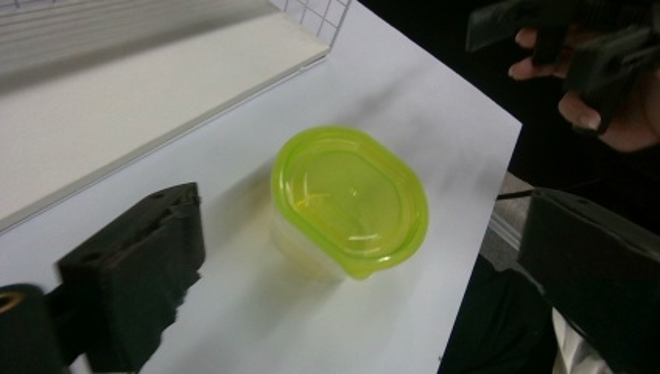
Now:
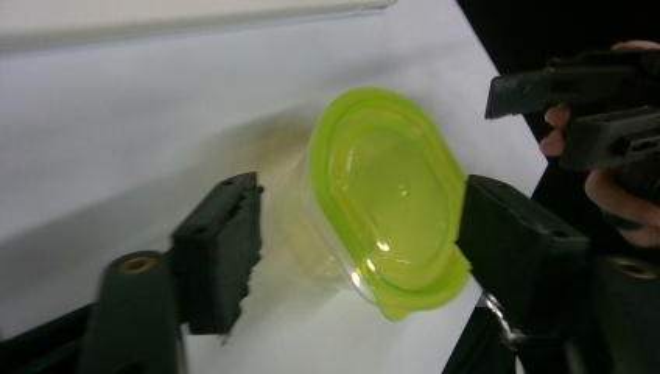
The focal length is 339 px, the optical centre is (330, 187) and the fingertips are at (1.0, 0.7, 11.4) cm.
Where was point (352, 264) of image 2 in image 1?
[326, 254]
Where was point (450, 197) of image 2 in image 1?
[396, 180]
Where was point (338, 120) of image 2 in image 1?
[288, 160]
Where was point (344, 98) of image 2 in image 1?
[291, 141]
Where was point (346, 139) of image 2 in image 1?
[299, 170]
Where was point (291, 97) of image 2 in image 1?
[266, 153]
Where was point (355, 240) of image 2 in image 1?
[322, 237]
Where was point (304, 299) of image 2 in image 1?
[315, 295]
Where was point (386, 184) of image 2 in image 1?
[338, 189]
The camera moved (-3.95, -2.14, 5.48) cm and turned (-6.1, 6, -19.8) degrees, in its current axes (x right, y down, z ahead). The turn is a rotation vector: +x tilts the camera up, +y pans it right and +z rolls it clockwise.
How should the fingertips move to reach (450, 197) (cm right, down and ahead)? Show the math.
Same point in image 1: (396, 180)
Lens distortion: small
Corrected for the turn = (396, 180) rotated by (6.1, -6, 19.8) degrees = (365, 161)
Disparity in x = 365 - 450 = -85 px
Pixels from centre = 365 - 330 = 35 px
Depth = (focal length * move right - pixels from centre * move ahead) / disparity = (339 * (-3.95) - 35 * 5.48) / (-85) = (-1339.05 - 191.8) / (-85) = -1530.85 / (-85) = 18.0 cm
Right of the camera = (x - centre x) * depth / focal length = (450 - 330) * 18.0 / 339 = 6.4 cm
Down from the camera = (y - centre y) * depth / focal length = (197 - 187) * 18.0 / 339 = 0.5 cm
Offset = (right, down, depth) - fingertips = (6.4, 0.5, 18.0) - (1.0, 0.7, 11.4) = (5.4, -0.2, 6.6) cm
Is that point where the fingertips would close? no
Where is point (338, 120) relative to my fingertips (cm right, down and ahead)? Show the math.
Same point in image 1: (288, 160)
Lens distortion: small
Corrected for the turn = (288, 160) rotated by (6.1, -6, 19.8) degrees = (269, 104)
Disparity in x = 269 - 338 = -69 px
Pixels from centre = 269 - 330 = -61 px
Depth = (focal length * move right - pixels from centre * move ahead) / disparity = (339 * (-3.95) - (-61) * 5.48) / (-69) = (-1339.05 - (-334.28)) / (-69) = -1004.77 / (-69) = 14.6 cm
Right of the camera = (x - centre x) * depth / focal length = (338 - 330) * 14.6 / 339 = 0.3 cm
Down from the camera = (y - centre y) * depth / focal length = (120 - 187) * 14.6 / 339 = -2.9 cm
Offset = (right, down, depth) - fingertips = (0.3, -2.9, 14.6) - (1.0, 0.7, 11.4) = (-0.7, -3.6, 3.2) cm
Is that point where the fingertips would close? no
